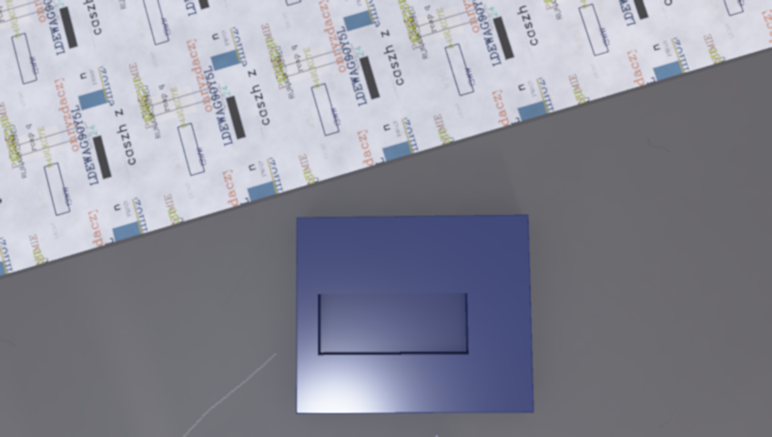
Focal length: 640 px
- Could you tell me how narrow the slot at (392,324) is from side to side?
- 2.3 centimeters.
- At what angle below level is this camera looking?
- 85°.
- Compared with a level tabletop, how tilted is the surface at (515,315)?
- 0°.
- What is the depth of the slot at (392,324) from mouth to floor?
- 1.0 centimeters.
